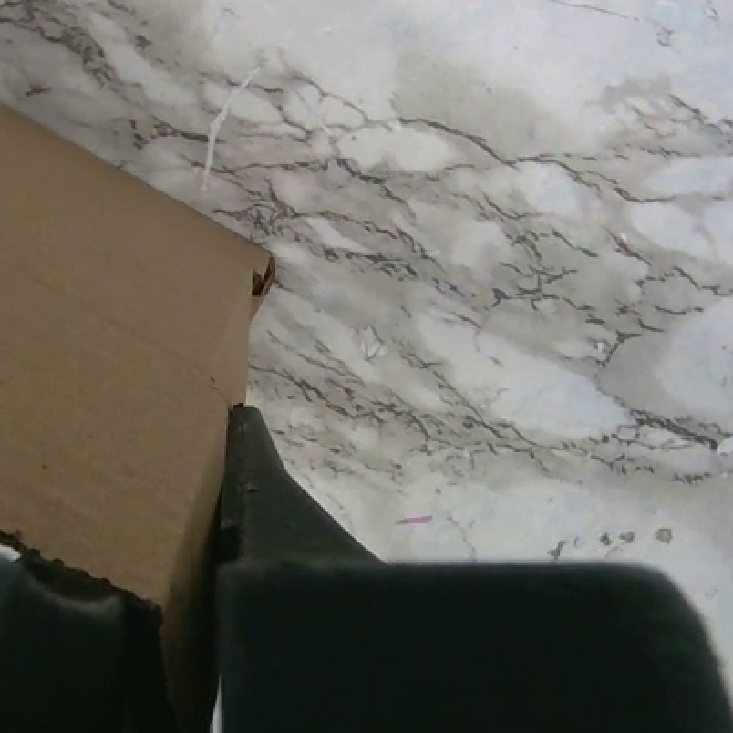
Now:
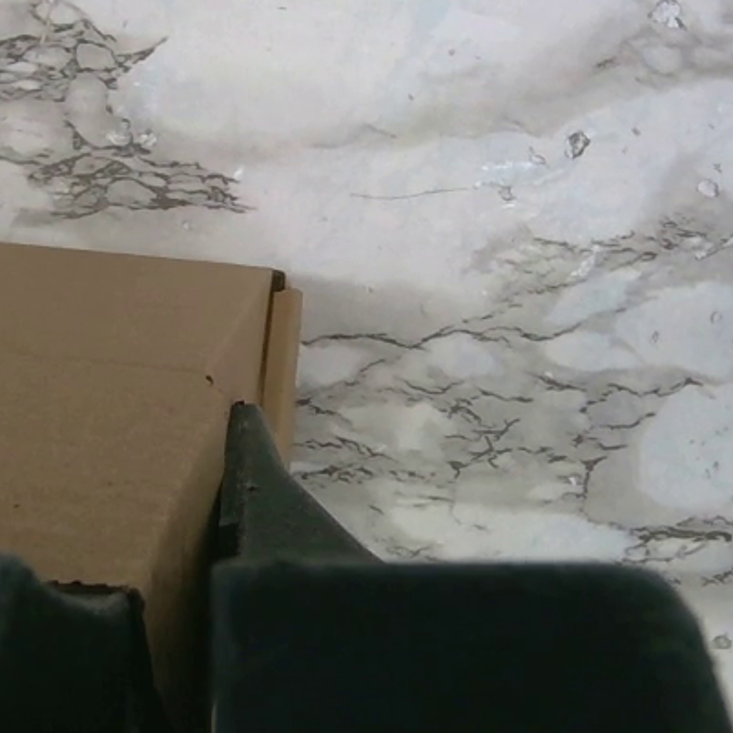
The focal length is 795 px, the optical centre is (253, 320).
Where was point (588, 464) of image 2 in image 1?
[621, 335]
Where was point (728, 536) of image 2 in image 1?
[714, 444]
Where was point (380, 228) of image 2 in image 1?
[524, 27]
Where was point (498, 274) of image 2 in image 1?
[620, 118]
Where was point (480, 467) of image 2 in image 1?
[520, 304]
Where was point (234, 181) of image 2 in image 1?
out of view
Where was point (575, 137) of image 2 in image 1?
out of view
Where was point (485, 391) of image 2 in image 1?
[557, 231]
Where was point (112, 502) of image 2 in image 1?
on the gripper
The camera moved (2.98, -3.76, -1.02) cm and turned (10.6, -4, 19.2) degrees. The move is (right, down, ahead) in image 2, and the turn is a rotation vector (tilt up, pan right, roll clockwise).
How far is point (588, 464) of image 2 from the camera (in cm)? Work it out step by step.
Same point in image 1: (621, 335)
Lens distortion: small
Corrected for the turn = (621, 335) rotated by (-10.6, 4, -19.2) degrees = (701, 347)
Shift in y = 347 − 464 = -117 px
Pixels from centre = 347 − 320 = 27 px
Depth = (focal length × move down − pixels from centre × move ahead) / shift = (795 × (-3.76) − 27 × (-1.02)) / (-117) = (-2989.2 − (-27.54)) / (-117) = -2961.66 / (-117) = 25.3 cm
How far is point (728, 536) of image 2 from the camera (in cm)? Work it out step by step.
Same point in image 1: (714, 444)
Lens distortion: small
Corrected for the turn = (714, 444) rotated by (-10.6, 4, -19.2) degrees = (848, 423)
Shift in x = 848 − 728 = 120 px
Pixels from centre = 848 − 253 = 595 px
Depth = (focal length × move right − pixels from centre × move ahead) / shift = (795 × 2.98 − 595 × (-1.02)) / 120 = (2369.1 − (-606.9)) / 120 = 2976 / 120 = 24.8 cm
